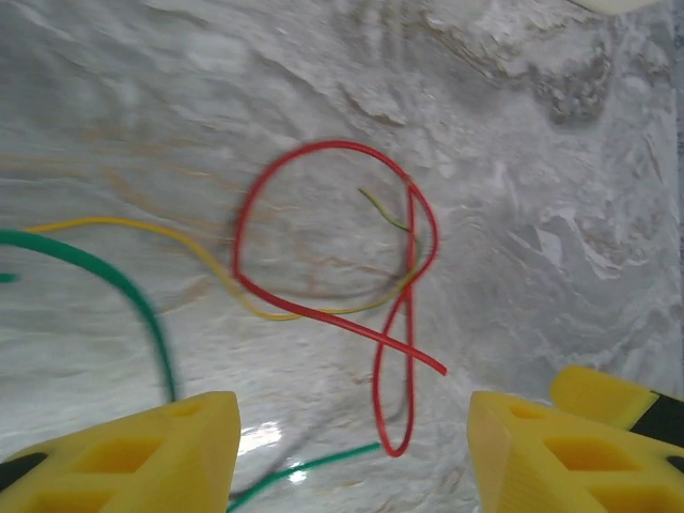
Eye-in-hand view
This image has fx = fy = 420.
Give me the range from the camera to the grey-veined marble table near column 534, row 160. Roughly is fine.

27 cm.

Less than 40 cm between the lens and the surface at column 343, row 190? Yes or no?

yes

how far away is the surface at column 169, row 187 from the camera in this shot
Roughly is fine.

It's 15 cm away.

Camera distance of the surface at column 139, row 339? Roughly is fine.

Approximately 14 cm.

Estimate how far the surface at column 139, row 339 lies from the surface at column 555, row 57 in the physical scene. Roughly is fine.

About 30 cm, straight-line.

